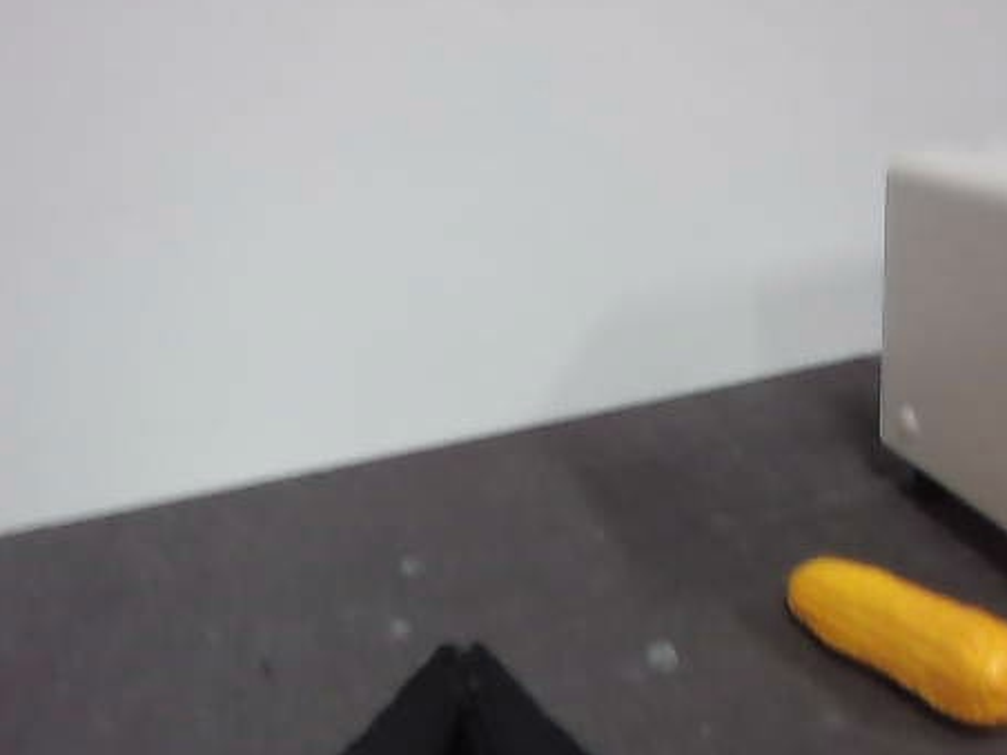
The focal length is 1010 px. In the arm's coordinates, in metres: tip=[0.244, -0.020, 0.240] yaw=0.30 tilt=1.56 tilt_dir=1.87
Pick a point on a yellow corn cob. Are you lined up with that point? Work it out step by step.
Yellow corn cob: at (918, 640)
Going straight down, the gripper lands: below the image
Error right in the image ≈ 0.175 m
Error up in the image ≈ 0.280 m
Image right, in the arm's axes = (cos(yaw), sin(yaw)) = (cos(0.30), sin(0.30)) = (0.955, 0.296)
Image up, in the arm's axes = (-sin(yaw), cos(yaw)) = (-0.296, 0.955)
Move = error right × image right + error up × image up = 0.175 × (0.955, 0.296) + 0.280 × (-0.296, 0.955) = (0.084, 0.319) m
New position = tip + move = (0.244, -0.020) + (0.084, 0.319) = (0.328, 0.299) m
Distance to move = √(0.084² + 0.319²) = 0.330 m
Lined up (within 0.02 m)? 0.330 ≥ 0.02, so no
